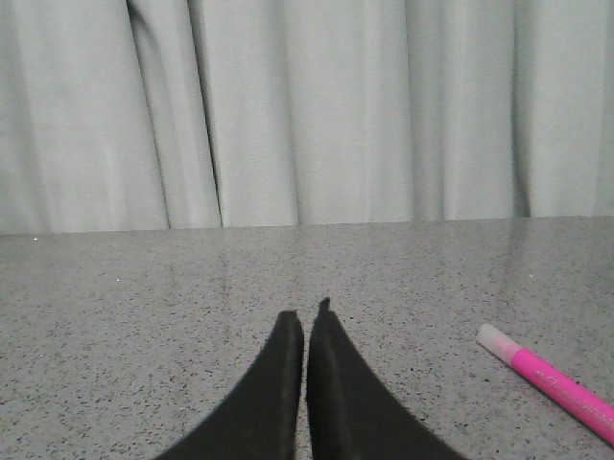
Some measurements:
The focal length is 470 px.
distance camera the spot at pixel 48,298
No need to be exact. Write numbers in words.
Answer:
four hundred forty-five millimetres
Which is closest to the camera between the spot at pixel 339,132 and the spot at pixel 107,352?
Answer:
the spot at pixel 107,352
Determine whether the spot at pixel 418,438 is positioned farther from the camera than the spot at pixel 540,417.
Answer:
nope
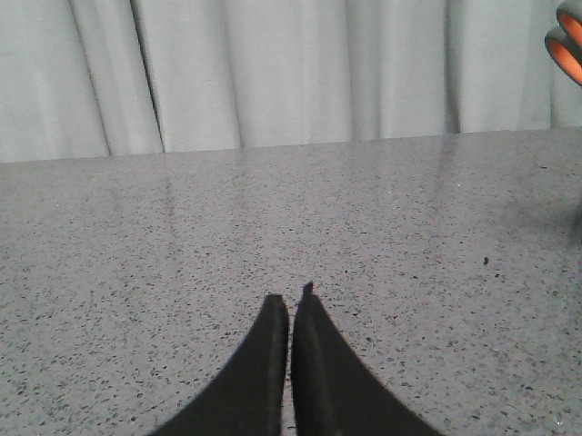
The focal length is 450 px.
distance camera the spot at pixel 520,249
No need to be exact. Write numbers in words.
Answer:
three hundred twenty-nine millimetres
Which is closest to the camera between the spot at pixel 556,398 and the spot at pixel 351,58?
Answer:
the spot at pixel 556,398
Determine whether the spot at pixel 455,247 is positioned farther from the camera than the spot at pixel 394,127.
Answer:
nope
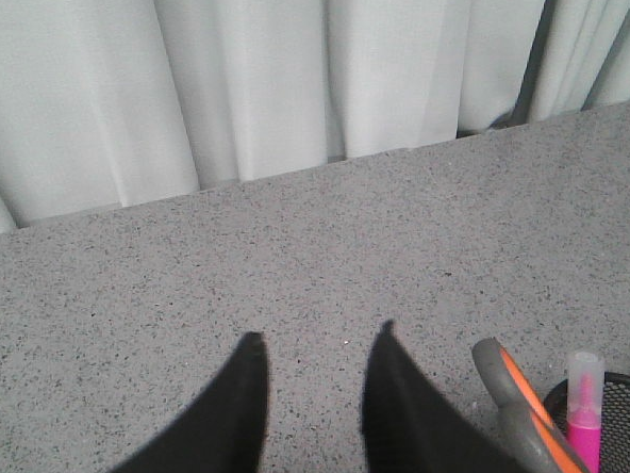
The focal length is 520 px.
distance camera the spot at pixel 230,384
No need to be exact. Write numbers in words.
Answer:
eighty-eight millimetres
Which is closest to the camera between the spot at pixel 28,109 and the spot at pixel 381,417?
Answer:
the spot at pixel 381,417
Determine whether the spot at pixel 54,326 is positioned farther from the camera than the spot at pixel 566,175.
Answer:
nope
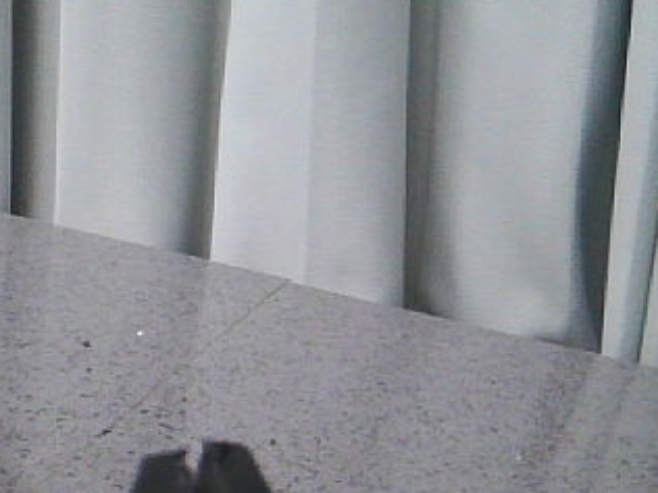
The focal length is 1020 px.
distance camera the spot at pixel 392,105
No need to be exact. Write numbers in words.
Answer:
six hundred twenty-one millimetres
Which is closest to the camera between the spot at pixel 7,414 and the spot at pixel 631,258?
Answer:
the spot at pixel 7,414
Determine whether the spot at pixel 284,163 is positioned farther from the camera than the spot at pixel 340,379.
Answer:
yep
